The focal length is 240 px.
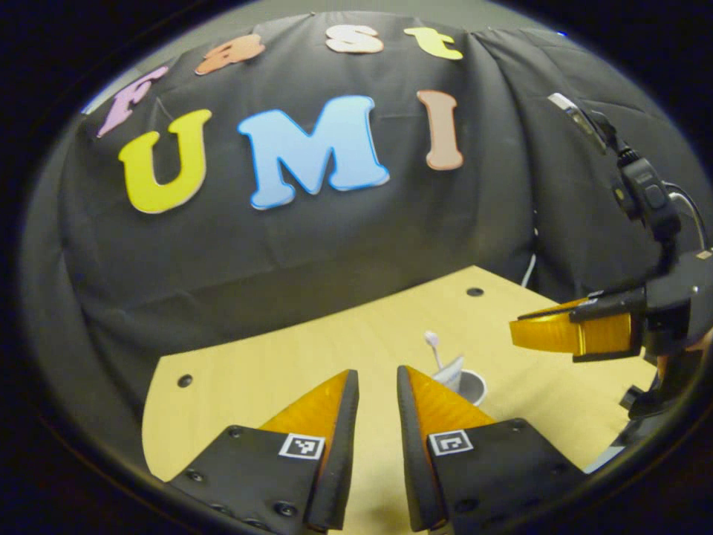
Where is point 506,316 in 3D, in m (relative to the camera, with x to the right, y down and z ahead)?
(0.411, 0.154, 0.548)

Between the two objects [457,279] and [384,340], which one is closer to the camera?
[384,340]

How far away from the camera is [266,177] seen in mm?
475

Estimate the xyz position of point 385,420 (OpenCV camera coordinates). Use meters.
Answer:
(0.048, 0.311, 0.342)

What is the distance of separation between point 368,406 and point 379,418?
3.9cm

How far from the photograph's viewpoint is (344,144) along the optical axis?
495 millimetres

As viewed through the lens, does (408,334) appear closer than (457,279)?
Yes

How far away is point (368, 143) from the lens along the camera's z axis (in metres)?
0.510

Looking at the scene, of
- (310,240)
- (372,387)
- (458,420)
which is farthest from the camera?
(310,240)

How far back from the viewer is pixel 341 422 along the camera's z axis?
7.5 cm

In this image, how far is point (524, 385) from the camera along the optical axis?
0.333m

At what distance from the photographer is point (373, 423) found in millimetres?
338

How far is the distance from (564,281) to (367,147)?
35.83 inches

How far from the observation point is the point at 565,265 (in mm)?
650

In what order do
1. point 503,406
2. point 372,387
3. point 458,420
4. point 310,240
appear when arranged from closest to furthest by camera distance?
point 458,420 < point 503,406 < point 372,387 < point 310,240

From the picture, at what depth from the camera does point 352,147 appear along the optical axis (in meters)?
0.504

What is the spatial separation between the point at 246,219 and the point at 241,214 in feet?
0.065

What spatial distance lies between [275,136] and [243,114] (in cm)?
11.1

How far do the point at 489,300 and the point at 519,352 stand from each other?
24.0 centimetres

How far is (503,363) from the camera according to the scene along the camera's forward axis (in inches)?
15.86

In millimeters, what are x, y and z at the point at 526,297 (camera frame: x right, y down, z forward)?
(542, 107, 611)

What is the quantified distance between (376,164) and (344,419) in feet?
1.926

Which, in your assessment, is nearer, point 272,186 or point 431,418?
point 431,418
